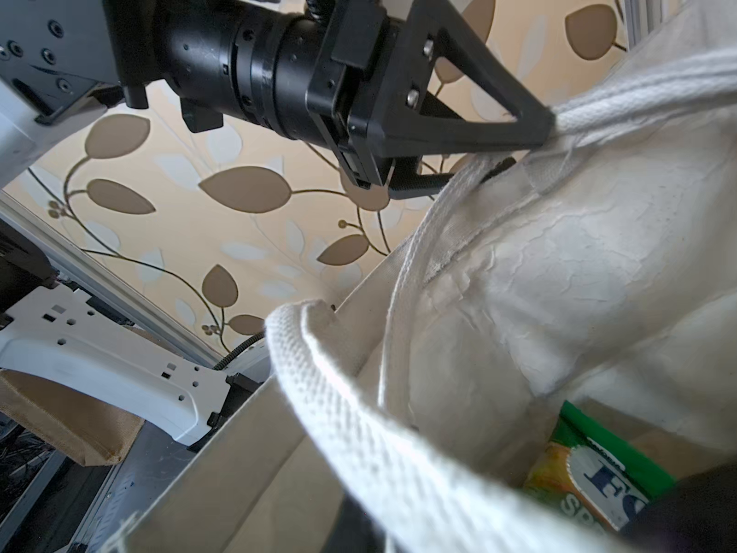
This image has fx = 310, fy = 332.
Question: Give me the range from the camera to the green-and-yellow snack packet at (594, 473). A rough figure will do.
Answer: 18 cm

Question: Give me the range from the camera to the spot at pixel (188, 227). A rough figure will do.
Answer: 60 cm

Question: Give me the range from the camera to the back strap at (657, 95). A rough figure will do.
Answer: 11 cm

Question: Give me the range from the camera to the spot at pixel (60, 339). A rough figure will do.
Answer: 29 cm

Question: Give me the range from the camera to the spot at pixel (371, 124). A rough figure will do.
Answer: 13 cm

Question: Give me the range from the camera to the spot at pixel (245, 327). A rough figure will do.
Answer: 74 cm

